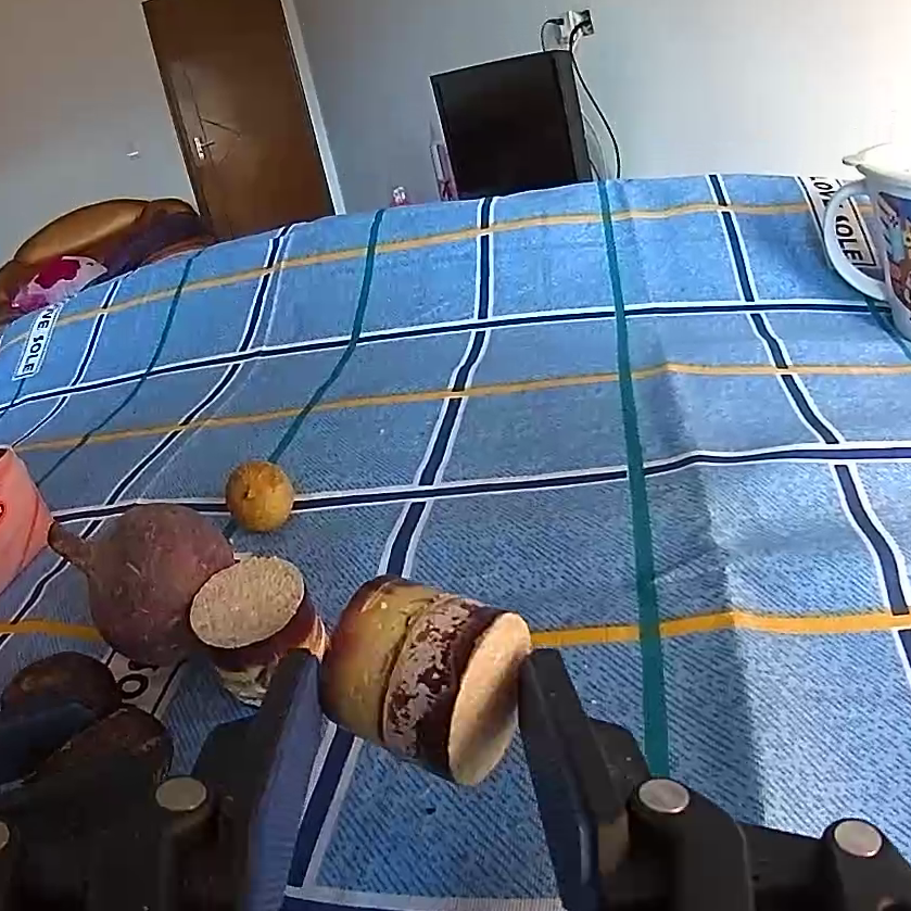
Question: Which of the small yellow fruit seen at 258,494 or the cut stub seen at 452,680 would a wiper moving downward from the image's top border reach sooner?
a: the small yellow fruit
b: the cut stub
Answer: a

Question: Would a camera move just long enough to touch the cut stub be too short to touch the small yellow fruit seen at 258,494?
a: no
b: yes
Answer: b

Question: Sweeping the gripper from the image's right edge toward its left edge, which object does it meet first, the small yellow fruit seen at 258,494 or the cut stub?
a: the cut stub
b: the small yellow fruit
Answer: a

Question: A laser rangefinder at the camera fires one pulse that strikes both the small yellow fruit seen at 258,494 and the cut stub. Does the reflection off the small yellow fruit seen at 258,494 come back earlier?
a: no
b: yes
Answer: a

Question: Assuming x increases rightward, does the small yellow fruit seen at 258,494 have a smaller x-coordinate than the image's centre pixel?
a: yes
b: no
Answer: a

